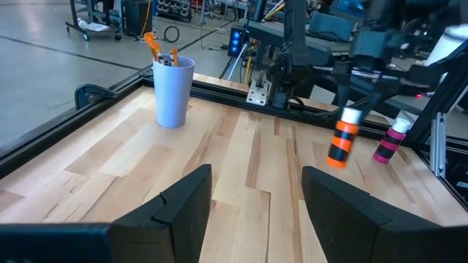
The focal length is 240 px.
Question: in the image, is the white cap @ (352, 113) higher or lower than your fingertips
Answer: higher

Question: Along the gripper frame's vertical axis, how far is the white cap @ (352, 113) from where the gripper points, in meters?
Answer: down: 0.041

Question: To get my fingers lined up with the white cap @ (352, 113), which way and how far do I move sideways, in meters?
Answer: right: 0.171

